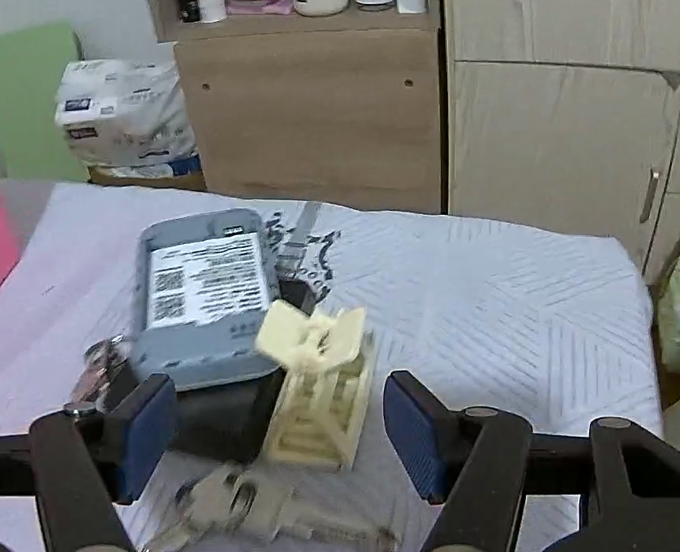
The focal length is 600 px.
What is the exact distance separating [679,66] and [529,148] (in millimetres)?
286

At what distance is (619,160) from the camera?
0.91m

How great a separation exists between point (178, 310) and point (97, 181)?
1253mm

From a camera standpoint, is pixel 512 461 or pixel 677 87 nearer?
pixel 512 461

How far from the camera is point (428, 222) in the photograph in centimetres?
31.4

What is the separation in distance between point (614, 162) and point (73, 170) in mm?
1306

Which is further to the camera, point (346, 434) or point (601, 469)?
point (346, 434)

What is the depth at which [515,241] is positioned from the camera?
29.9 centimetres

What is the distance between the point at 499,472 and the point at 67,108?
1296 mm

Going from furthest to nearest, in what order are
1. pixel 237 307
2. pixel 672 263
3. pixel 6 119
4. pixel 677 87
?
pixel 6 119, pixel 672 263, pixel 677 87, pixel 237 307

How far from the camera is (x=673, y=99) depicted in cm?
81.5

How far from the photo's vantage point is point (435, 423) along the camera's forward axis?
0.337 ft

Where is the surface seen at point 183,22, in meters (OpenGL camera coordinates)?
(-0.276, 0.460, -1.003)

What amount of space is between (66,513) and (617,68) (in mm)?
935

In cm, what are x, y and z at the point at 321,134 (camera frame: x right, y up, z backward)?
(-2.9, 24.1, -101.9)

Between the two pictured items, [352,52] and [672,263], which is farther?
[672,263]

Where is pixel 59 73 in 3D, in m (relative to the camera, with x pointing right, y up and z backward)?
(-0.700, 0.512, -1.352)

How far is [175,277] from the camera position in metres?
0.25

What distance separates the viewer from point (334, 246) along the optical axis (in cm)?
30.6

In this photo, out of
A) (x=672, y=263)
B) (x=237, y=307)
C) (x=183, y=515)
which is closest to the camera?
(x=183, y=515)

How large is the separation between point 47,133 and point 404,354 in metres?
1.50

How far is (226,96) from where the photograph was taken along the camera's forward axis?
39.56 inches

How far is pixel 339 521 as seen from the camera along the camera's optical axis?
191 mm
